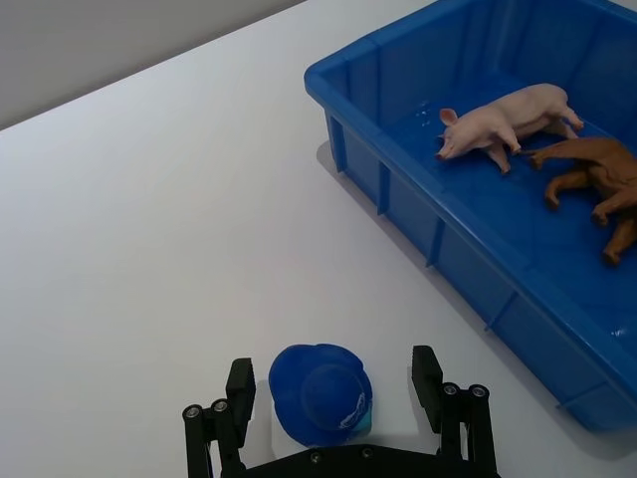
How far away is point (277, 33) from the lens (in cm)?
38.7

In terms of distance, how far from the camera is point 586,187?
9.32 inches

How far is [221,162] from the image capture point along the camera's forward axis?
11.66 inches

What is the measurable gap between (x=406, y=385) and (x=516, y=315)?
0.063 m

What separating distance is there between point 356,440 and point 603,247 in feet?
0.562

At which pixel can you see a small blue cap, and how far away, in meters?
(320, 395), 0.156 meters

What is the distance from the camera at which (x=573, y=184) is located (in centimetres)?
23.3

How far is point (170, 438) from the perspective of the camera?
0.195m

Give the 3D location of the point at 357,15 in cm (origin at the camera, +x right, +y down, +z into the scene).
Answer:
(3.7, -21.7, 38.8)

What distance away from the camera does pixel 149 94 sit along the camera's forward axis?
13.96 inches

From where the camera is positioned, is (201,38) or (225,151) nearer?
(225,151)

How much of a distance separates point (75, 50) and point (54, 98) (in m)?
0.051

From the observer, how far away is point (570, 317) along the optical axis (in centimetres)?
13.3

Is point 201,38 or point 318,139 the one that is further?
point 201,38

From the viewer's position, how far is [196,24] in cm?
39.3

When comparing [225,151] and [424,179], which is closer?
[424,179]

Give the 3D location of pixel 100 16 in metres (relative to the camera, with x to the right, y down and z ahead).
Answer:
(-0.198, -0.195, 0.350)

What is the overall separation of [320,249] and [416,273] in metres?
0.059
